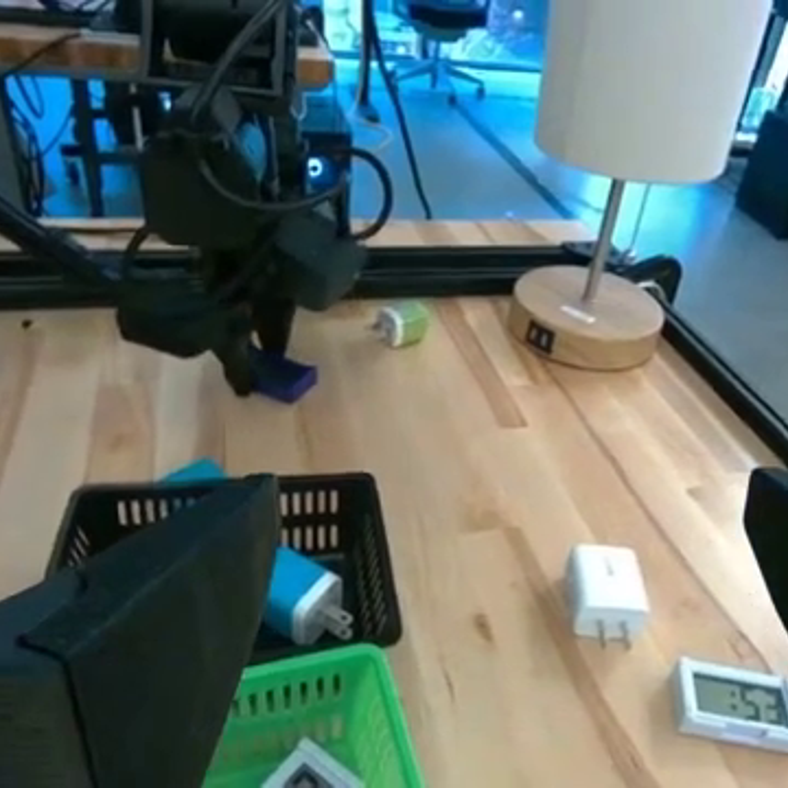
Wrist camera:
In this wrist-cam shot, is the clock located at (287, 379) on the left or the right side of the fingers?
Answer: Easy: left.
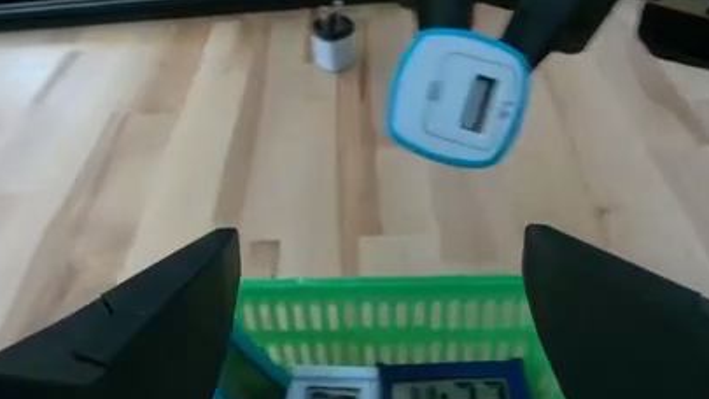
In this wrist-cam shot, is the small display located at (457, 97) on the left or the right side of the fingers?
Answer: Easy: right.
